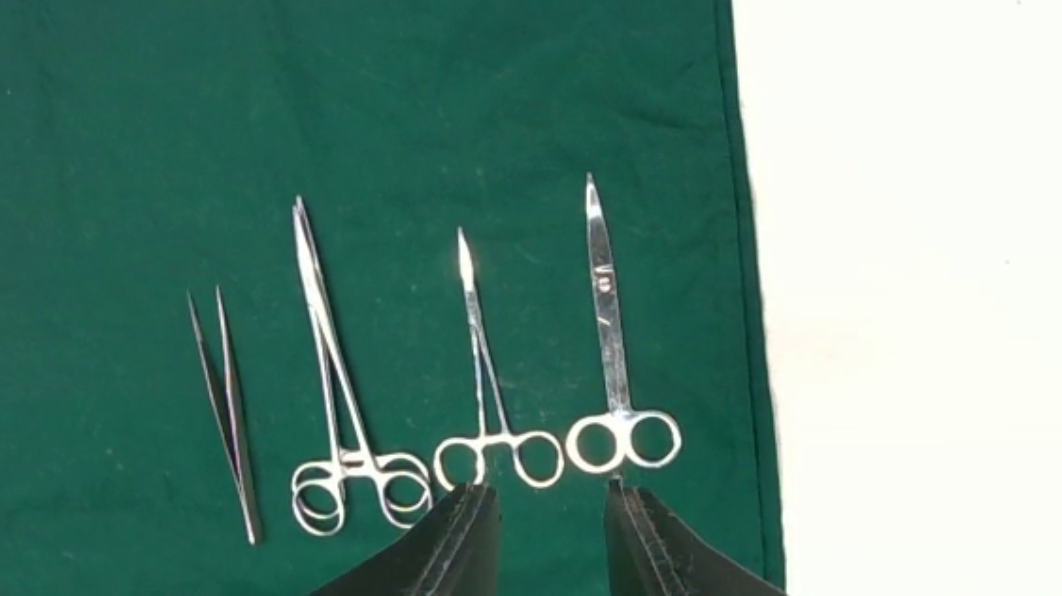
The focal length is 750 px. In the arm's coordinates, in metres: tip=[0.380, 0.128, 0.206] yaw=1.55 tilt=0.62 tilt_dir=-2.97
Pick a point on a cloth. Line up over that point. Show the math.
Cloth: pixel (151, 99)
Going straight down, the gripper lands at: (602, 325)
Error right in the picture ≈ -0.209 m
Error up in the picture ≈ 0.099 m
Picture right, in the arm's axes = (cos(yaw), sin(yaw)) = (cos(1.55), sin(1.55)) = (0.021, 1.000)
Picture up, in the arm's axes = (-sin(yaw), cos(yaw)) = (-1.000, 0.021)
Move = error right × picture right + error up × picture up = -0.209 × (0.021, 1.000) + 0.099 × (-1.000, 0.021) = (-0.103, -0.207) m
Target = tip + move = (0.380, 0.128) + (-0.103, -0.207) = (0.277, -0.079) m
Length of the move = √((-0.103)² + (-0.207)²) = 0.231 m
Lined up to begin with (within 0.02 m)? 0.231 ≥ 0.02, so no
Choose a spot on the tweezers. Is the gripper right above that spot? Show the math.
Tweezers: pixel (227, 408)
Going straight down, the gripper lands at: (602, 325)
Error right in the picture ≈ -0.186 m
Error up in the picture ≈ -0.047 m
Picture right, in the arm's axes = (cos(yaw), sin(yaw)) = (cos(1.55), sin(1.55)) = (0.021, 1.000)
Picture up, in the arm's axes = (-sin(yaw), cos(yaw)) = (-1.000, 0.021)
Move = error right × picture right + error up × picture up = -0.186 × (0.021, 1.000) + (-0.047) × (-1.000, 0.021) = (0.043, -0.187) m
Target = tip + move = (0.380, 0.128) + (0.043, -0.187) = (0.423, -0.059) m
Length of the move = √(0.043² + (-0.187)²) = 0.192 m
Lined up (within 0.02 m)? 0.192 ≥ 0.02, so no
